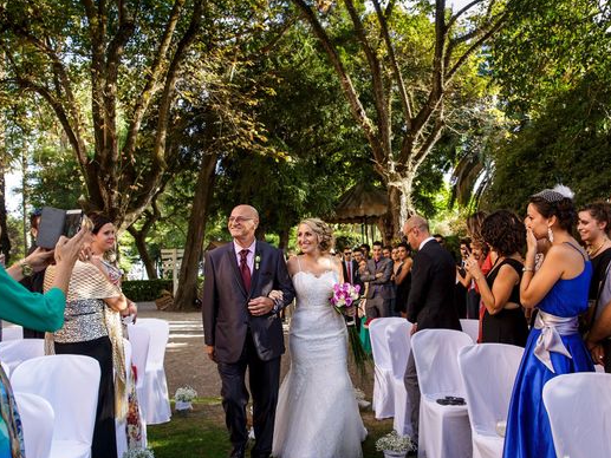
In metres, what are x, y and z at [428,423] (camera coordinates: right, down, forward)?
(0.99, 1.57, 5.11)

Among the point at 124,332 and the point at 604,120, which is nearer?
the point at 124,332

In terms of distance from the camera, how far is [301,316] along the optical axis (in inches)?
216

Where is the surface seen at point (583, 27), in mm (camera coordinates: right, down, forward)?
(3733, -2707, 8609)

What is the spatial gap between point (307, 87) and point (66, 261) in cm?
1986

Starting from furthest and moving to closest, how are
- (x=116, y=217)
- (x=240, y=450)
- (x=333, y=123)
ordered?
(x=333, y=123)
(x=116, y=217)
(x=240, y=450)

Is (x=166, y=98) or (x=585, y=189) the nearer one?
(x=585, y=189)

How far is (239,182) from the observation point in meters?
22.6

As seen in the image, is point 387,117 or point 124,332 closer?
point 124,332

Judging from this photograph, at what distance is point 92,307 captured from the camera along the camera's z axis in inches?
178

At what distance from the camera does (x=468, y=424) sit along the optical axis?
16.1ft

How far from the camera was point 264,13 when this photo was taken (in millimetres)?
15992

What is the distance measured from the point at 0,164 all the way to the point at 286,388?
11.8 metres

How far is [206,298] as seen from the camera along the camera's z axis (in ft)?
17.4

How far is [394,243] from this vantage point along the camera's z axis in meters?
13.3

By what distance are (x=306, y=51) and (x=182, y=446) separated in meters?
17.2

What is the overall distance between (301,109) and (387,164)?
7818 mm

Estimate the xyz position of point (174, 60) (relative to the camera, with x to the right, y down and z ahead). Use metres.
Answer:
(-2.74, -3.51, 13.38)

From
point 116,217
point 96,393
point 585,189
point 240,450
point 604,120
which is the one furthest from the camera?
point 116,217

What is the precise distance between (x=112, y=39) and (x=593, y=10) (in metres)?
8.85

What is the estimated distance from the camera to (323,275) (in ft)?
18.1

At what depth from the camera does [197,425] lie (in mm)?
6871

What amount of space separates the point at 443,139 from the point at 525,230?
22.3 metres
